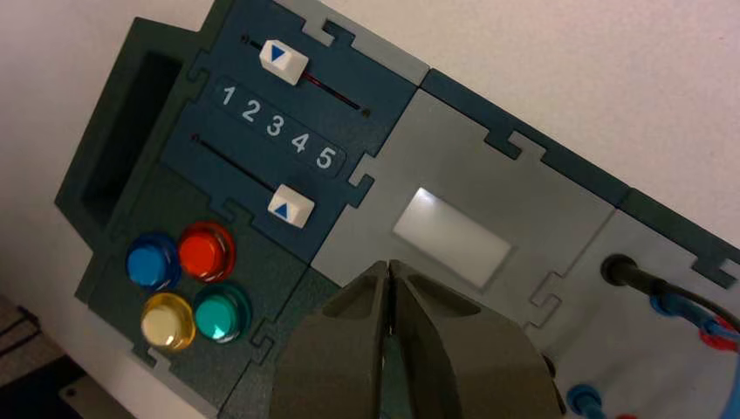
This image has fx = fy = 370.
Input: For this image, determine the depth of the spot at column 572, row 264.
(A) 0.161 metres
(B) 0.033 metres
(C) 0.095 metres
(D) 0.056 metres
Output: (A)
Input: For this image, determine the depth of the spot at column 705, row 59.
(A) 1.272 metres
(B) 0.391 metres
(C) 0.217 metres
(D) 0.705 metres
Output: (C)
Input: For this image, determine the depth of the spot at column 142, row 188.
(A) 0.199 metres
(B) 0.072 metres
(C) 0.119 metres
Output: (A)
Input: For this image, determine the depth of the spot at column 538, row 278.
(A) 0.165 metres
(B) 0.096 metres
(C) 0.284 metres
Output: (A)
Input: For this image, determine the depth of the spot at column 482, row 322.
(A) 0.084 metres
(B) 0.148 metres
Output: (A)
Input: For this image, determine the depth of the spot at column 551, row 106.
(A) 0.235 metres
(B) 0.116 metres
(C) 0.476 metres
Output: (A)
